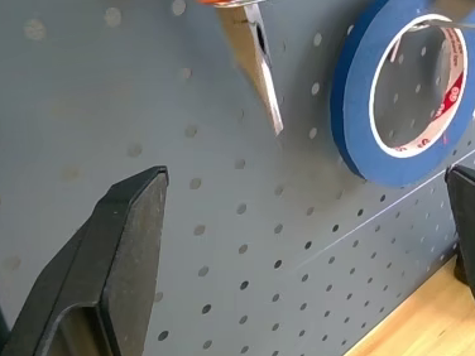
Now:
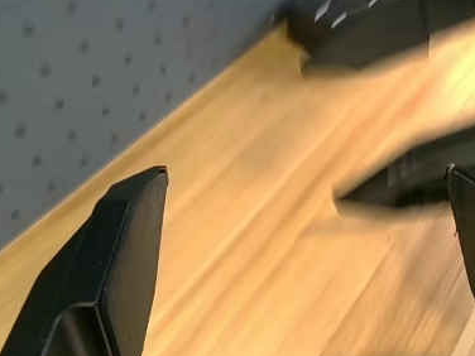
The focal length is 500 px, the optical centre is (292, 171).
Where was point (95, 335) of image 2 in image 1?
on the gripper
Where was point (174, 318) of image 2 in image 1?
out of view
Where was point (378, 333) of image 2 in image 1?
out of view
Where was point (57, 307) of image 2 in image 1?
on the gripper
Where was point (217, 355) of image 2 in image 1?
out of view
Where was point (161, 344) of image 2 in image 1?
out of view
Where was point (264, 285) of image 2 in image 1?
out of view
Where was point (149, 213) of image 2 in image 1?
on the gripper
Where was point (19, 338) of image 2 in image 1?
on the gripper
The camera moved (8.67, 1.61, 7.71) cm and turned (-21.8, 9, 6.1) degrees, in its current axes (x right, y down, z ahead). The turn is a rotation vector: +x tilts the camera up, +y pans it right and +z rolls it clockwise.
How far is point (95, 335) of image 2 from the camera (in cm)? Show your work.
Same point in image 1: it moves with the camera, so can't triangulate
Estimated depth ≈ 8.1 cm
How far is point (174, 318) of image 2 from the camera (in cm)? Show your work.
Same point in image 1: out of view, so can't triangulate
Estimated depth ≈ 30.6 cm
